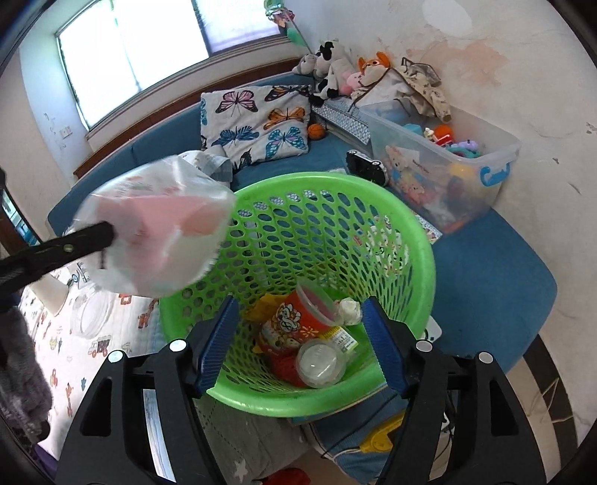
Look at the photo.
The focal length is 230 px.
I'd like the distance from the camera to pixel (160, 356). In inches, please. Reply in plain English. It's 2.5 in away.
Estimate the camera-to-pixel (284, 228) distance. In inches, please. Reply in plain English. Close to 12.9 in.
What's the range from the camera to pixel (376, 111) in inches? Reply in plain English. Maybe 24.7 in.
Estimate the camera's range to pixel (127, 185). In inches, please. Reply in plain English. About 5.0 in.
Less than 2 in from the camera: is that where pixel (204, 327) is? Nope.
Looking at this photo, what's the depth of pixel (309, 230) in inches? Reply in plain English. About 13.1 in from the camera.
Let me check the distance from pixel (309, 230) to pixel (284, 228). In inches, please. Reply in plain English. About 1.4 in apart.
